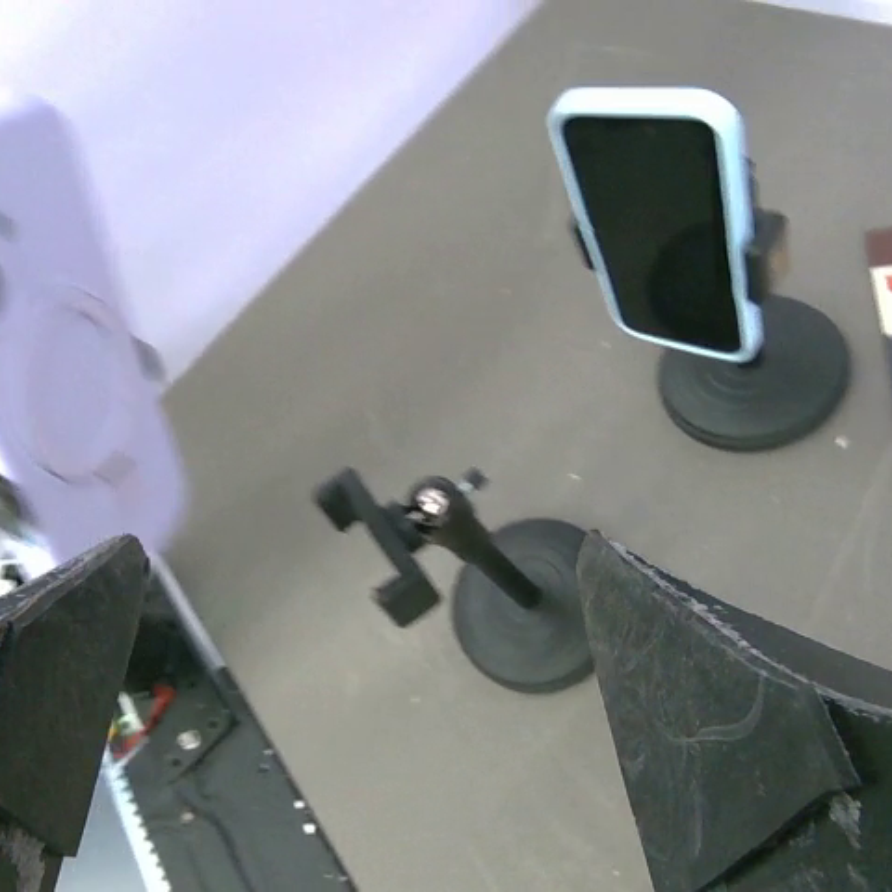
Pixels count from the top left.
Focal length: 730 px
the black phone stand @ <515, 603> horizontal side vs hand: right
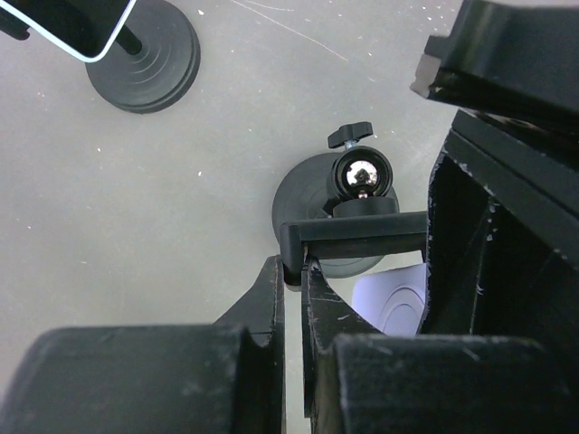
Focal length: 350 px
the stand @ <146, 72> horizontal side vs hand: left
